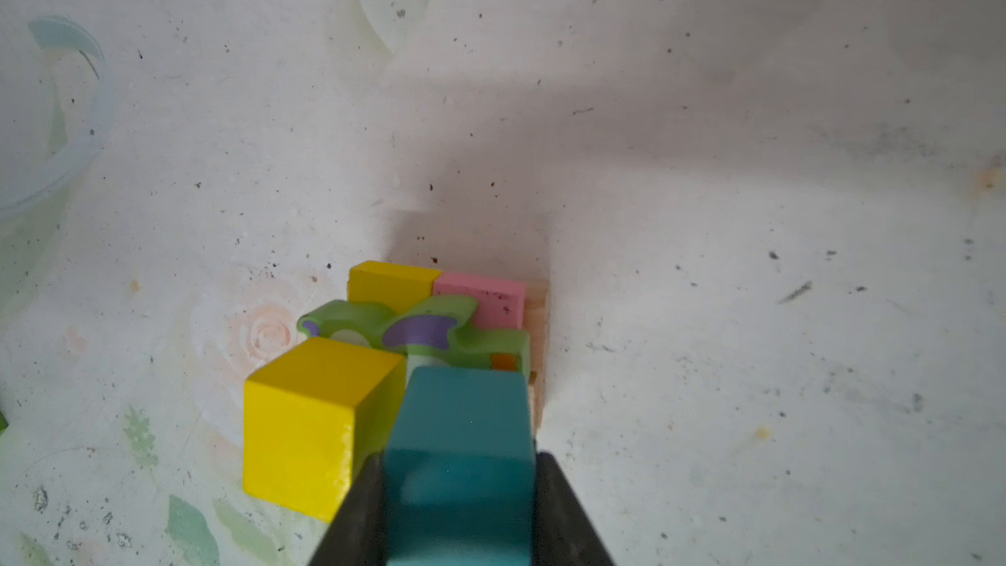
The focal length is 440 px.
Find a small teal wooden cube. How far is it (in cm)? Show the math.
Pixel: (460, 453)
Endpoints: (385, 473), (534, 481)
Apparent size = sqrt((534 - 385)^2 + (481 - 473)^2) = 149 px
Real size ≈ 2.9 cm
Depth = focal length * real size / apparent size = 440 * 2.9 / 149 = 8.6 cm
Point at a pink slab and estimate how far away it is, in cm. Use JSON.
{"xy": [499, 294], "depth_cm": 13.4}
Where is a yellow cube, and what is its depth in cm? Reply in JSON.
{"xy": [326, 393], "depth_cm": 10.1}
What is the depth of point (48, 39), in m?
0.230
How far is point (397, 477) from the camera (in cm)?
8.6
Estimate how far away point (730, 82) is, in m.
0.149
